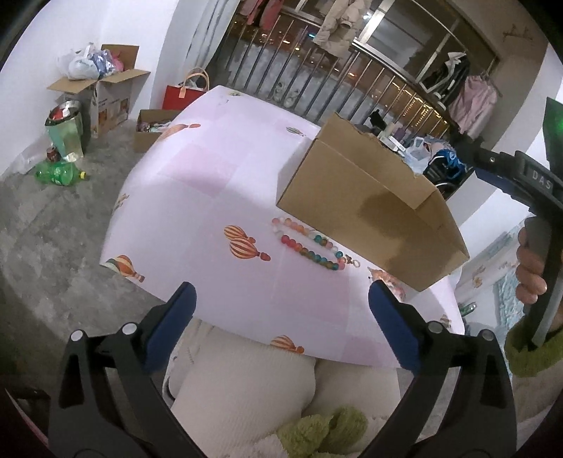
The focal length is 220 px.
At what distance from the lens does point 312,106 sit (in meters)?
2.102

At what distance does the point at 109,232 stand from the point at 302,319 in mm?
236

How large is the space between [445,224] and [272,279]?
341 mm

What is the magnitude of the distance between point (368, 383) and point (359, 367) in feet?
0.094

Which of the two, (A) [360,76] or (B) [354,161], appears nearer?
(B) [354,161]

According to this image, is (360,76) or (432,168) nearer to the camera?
(432,168)

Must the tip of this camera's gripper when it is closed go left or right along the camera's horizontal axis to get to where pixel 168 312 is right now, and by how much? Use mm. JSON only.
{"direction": "left", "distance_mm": 49}

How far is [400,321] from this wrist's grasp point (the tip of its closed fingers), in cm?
7.6

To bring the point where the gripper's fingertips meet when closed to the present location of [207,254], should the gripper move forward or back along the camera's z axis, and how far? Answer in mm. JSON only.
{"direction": "forward", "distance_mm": 78}

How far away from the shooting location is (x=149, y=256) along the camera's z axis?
0.178 metres

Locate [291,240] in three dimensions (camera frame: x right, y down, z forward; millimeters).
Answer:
(12, 20, 269)

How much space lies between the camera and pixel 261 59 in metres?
1.804

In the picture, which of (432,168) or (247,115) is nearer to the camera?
(247,115)

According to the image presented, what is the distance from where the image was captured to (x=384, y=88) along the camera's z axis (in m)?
1.777

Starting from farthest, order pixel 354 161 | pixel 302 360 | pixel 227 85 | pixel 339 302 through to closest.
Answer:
pixel 227 85 > pixel 354 161 > pixel 339 302 > pixel 302 360

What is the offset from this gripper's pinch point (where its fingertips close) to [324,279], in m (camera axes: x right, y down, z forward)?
(0.051, 0.032, 0.121)

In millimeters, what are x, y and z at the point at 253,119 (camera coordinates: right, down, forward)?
(-68, -243, 460)

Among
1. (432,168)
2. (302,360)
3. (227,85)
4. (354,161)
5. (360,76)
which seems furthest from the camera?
(227,85)

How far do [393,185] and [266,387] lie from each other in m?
0.444

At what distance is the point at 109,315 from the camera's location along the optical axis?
0.439 metres

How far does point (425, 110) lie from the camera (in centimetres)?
178.6

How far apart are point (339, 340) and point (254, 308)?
102mm

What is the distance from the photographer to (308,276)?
245 millimetres

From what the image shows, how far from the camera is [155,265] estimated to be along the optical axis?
0.176 metres

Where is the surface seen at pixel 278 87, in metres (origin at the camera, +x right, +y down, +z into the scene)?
(-0.039, -1.478, 2.007)

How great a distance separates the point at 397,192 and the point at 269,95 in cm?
215.8

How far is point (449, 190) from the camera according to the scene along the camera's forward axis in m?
1.453
